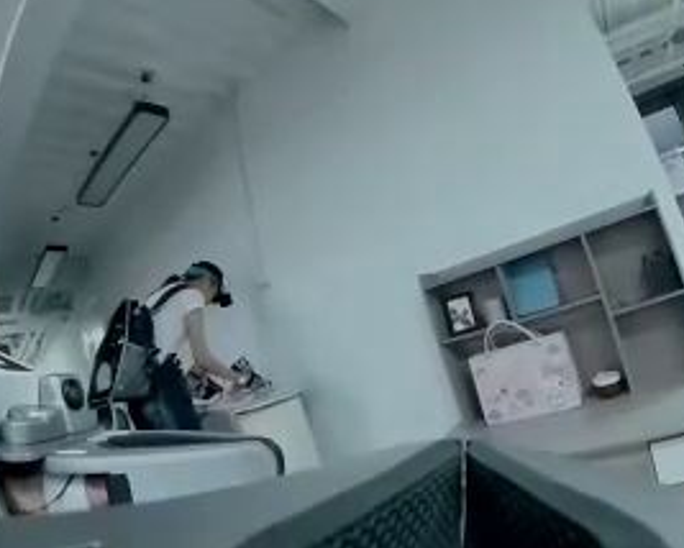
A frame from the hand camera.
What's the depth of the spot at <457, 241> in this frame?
around 1.44 meters

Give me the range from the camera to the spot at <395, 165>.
around 1.63 meters

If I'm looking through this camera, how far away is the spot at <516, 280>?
around 1.26 meters

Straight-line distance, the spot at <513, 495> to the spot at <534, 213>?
around 1.34 meters

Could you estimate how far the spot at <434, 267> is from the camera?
around 1.51 meters

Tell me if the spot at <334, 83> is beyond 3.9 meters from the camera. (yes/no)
no

